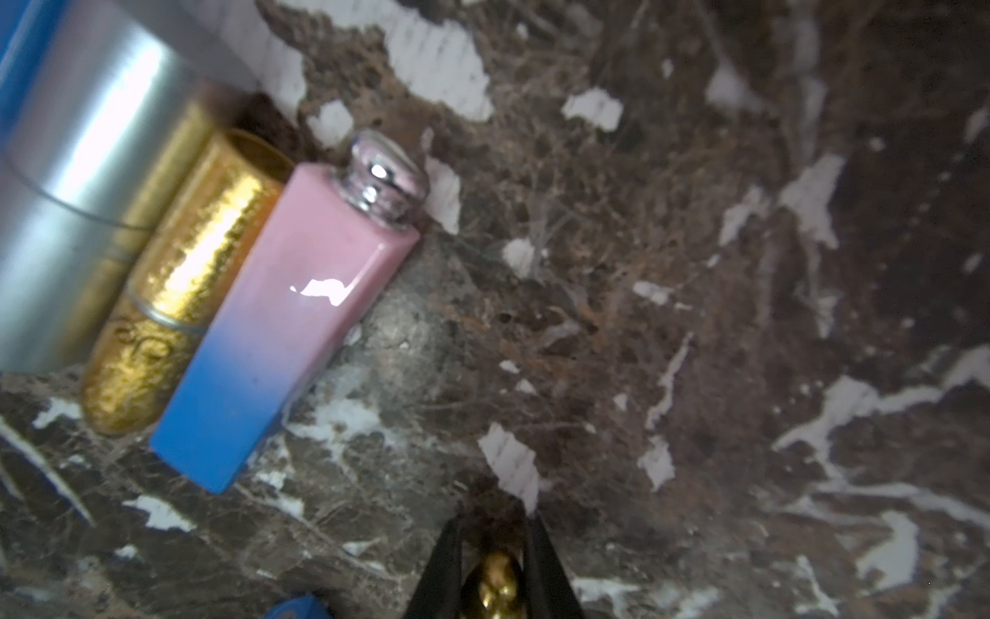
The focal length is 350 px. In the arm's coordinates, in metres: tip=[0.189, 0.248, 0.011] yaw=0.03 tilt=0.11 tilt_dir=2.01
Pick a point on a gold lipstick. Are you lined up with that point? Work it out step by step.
Gold lipstick: pixel (495, 584)
Going straight down, the gripper lands at: (494, 499)
Error right in the image ≈ 0.002 m
Error up in the image ≈ -0.008 m
Image right, in the arm's axes = (cos(yaw), sin(yaw)) = (cos(0.03), sin(0.03)) = (1.000, 0.030)
Image up, in the arm's axes = (-sin(yaw), cos(yaw)) = (-0.030, 1.000)
Move = error right * image right + error up * image up = 0.002 * (1.000, 0.030) + (-0.008) * (-0.030, 1.000) = (0.002, -0.008) m
Goal = tip + move = (0.189, 0.248) + (0.002, -0.008) = (0.191, 0.240) m
Length of the move = sqrt(0.002^2 + (-0.008)^2) = 0.008 m
Lined up (within 0.02 m)? 0.008 < 0.02, so yes
